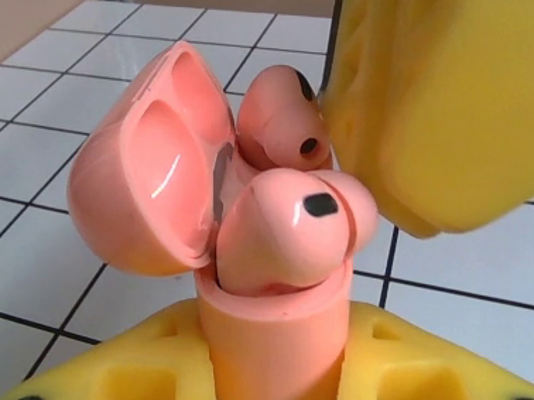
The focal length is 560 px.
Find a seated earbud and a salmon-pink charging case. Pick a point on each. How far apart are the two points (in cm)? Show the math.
Seated earbud: pixel (280, 125), depth: about 9.5 cm
Salmon-pink charging case: pixel (157, 174), depth: about 7.5 cm
Offset across the image: about 1.9 cm
Depth offset = 9.5 - 7.5 = 2.0 cm
Distance = sqrt(offset across the image^2 + depth offset^2) = sqrt(1.9^2 + 2.0^2) = 2.8 cm
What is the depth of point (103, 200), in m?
0.068
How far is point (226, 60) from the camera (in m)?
0.649
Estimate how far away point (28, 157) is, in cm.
52.5
